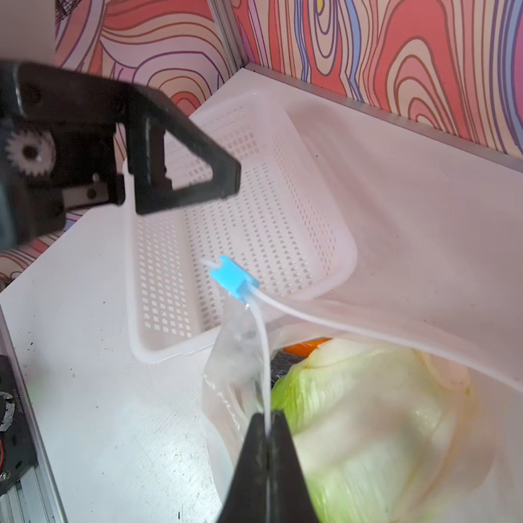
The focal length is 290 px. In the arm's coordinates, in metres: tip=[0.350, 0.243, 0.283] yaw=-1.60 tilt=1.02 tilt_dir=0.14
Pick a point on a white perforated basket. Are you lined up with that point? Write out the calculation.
White perforated basket: pixel (277, 227)
Spot straight below the gripper: (329, 439)
Offset right in the picture ≈ -0.051 m
Offset up in the picture ≈ 0.273 m
Picture right, in the arm's axes = (cos(yaw), sin(yaw)) = (cos(-1.60), sin(-1.60)) = (-0.029, -1.000)
Picture up, in the arm's axes = (-sin(yaw), cos(yaw)) = (1.000, -0.029)
Move = offset right * picture right + offset up * picture up = -0.051 * (-0.029, -1.000) + 0.273 * (1.000, -0.029) = (0.274, 0.043) m
New position = tip + move = (0.350, 0.243) + (0.274, 0.043) = (0.624, 0.286) m
Length of the move = sqrt(0.274^2 + 0.043^2) = 0.277 m
Lined up (within 0.02 m)? 0.277 >= 0.02, so no
